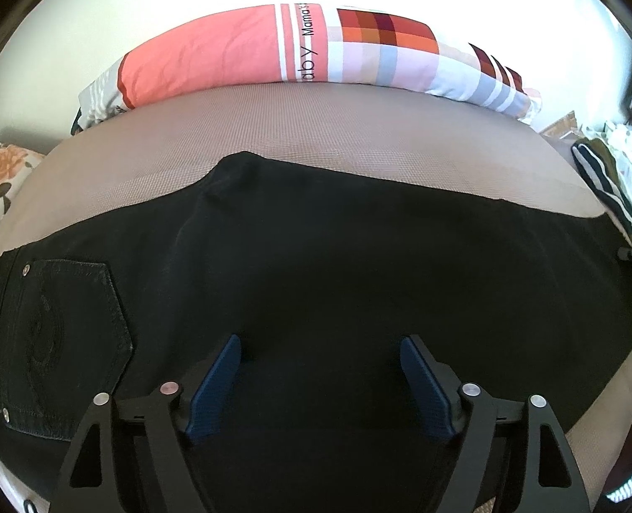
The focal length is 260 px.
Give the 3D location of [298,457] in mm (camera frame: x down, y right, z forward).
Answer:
(83, -7, 82)

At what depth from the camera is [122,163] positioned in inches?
8.46

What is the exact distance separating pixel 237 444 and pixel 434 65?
0.53 metres

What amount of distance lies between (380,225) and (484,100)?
0.50 m

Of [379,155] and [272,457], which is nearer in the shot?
[272,457]

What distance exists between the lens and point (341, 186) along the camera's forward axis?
17.5cm

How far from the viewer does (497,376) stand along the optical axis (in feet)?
0.34

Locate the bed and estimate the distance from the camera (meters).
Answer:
[318, 123], 0.260 meters

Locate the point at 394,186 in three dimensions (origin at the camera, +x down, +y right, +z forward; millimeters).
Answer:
(-53, 58, 182)

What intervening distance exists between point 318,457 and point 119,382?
105mm

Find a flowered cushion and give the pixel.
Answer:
(5, 173)

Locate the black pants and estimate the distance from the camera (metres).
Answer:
(318, 277), 0.136 metres

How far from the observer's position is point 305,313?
124mm

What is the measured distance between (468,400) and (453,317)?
72mm

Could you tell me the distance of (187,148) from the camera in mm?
224

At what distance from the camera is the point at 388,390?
0.10 m

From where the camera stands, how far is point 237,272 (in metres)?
0.14

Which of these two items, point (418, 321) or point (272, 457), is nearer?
point (272, 457)

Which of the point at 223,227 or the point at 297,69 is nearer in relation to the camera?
the point at 223,227

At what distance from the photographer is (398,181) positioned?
200mm

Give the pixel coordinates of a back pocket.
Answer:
(63,344)
